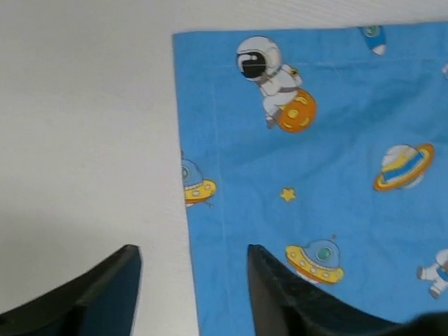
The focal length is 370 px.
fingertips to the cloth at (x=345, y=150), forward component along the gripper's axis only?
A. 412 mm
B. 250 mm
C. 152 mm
C
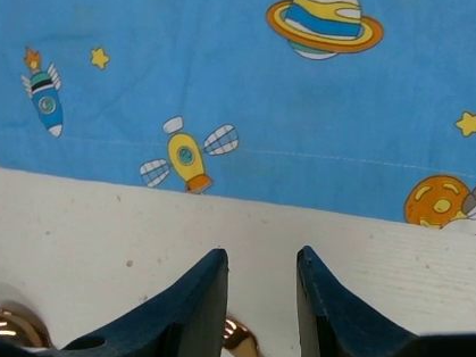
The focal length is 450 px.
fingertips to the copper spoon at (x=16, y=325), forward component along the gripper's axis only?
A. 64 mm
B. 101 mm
A
